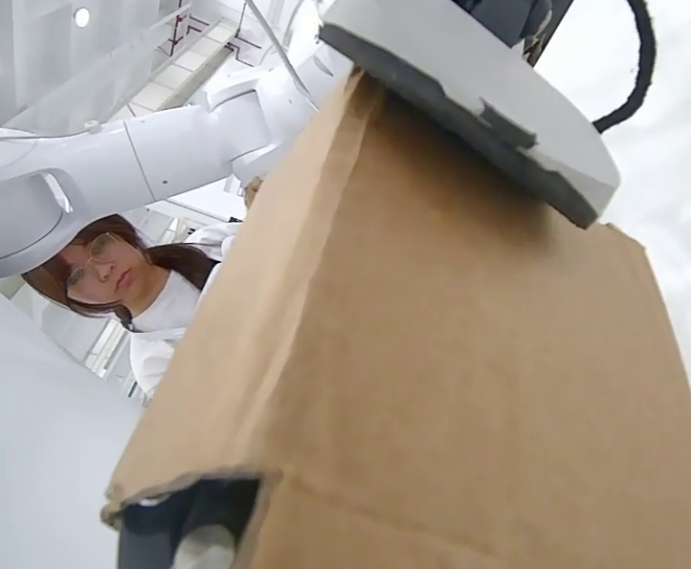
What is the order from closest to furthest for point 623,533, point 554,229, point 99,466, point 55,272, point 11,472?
point 623,533
point 554,229
point 11,472
point 99,466
point 55,272

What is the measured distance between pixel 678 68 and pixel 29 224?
570 mm

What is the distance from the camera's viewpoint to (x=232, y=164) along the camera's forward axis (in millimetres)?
453

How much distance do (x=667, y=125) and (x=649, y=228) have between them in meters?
0.081

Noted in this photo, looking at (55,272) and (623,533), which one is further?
(55,272)

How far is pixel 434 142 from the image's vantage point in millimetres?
75

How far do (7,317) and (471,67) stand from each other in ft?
1.254

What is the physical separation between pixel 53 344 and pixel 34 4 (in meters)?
4.838

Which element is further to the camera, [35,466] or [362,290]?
[35,466]

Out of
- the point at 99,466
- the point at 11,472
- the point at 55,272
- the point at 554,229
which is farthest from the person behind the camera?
the point at 55,272

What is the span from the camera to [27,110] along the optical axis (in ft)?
14.028

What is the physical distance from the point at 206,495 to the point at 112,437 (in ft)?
1.085

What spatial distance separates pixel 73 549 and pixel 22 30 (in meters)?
4.941

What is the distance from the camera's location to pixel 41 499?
0.300 meters

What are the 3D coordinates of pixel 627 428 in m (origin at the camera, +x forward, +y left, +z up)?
(0.059, -0.038, -0.020)

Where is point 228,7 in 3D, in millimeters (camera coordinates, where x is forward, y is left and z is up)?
(5441, 1455, 3401)

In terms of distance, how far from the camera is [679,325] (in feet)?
0.859

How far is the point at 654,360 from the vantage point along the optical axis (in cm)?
7.0

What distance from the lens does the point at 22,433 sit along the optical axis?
310mm

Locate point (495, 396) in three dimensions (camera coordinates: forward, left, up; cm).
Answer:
(5.4, -1.8, -1.3)

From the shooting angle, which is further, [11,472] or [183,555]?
[11,472]

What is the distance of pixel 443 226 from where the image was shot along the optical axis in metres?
0.065

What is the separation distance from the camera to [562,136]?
7.3 centimetres
